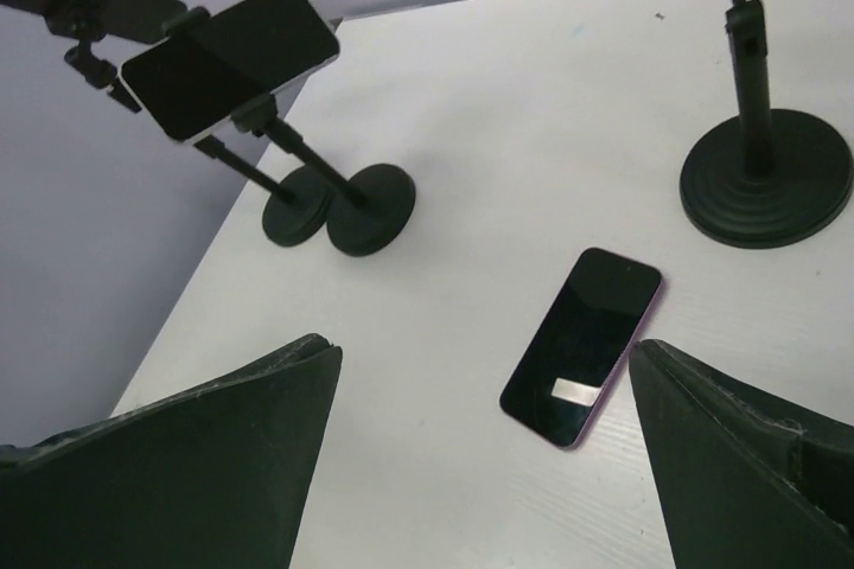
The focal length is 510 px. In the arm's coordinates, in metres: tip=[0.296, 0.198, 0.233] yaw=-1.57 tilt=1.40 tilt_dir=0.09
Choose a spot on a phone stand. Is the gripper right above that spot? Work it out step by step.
Phone stand: at (766, 174)
Going straight down, the gripper lands at: (654, 464)
Error right in the picture ≈ 0.109 m
Error up in the picture ≈ 0.183 m
Picture right, in the arm's axes = (cos(yaw), sin(yaw)) = (cos(-1.57), sin(-1.57)) = (0.001, -1.000)
Picture up, in the arm's axes = (-sin(yaw), cos(yaw)) = (1.000, 0.001)
Move = error right × picture right + error up × picture up = 0.109 × (0.001, -1.000) + 0.183 × (1.000, 0.001) = (0.183, -0.109) m
Target = tip + move = (0.296, 0.198) + (0.183, -0.109) = (0.479, 0.089) m
Length of the move = √(0.183² + (-0.109)²) = 0.213 m
Lined up (within 0.02 m)? 0.213 ≥ 0.02, so no
